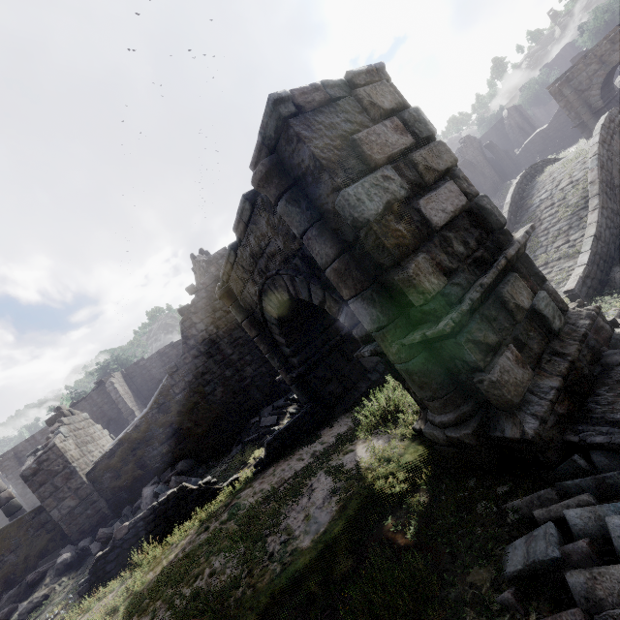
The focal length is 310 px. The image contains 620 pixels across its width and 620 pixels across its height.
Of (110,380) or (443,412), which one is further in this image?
(110,380)

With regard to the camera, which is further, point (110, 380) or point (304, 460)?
point (110, 380)

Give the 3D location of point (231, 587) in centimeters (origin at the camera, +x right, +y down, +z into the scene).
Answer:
(-113, 399, 445)

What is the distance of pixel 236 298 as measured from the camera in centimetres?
973

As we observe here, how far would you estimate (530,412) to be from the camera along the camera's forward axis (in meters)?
4.16

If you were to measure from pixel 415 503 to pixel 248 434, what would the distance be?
8676mm

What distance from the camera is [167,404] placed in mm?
13008

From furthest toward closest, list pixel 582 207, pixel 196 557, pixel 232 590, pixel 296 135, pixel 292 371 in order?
pixel 582 207 → pixel 292 371 → pixel 196 557 → pixel 232 590 → pixel 296 135

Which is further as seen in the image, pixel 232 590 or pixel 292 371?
pixel 292 371

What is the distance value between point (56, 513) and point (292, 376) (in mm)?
9917

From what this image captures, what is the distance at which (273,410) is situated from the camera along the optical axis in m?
12.8

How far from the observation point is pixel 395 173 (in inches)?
179

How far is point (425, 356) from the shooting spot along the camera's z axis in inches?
183

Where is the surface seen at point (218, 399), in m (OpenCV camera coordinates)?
(-4.03, 3.94, 13.64)

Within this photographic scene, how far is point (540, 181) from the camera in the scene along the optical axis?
15.7 m

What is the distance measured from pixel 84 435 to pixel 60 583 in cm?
676

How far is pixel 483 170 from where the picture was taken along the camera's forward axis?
117ft

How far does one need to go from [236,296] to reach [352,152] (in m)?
6.29

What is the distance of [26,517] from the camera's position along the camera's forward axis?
35.7 feet

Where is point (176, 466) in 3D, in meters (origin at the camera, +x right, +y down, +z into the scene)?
(-5.23, 6.14, 12.16)

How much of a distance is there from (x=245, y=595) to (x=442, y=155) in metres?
7.23

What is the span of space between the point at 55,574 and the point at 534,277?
15.2 metres

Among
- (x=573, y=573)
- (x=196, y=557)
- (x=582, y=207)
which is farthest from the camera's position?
(x=582, y=207)
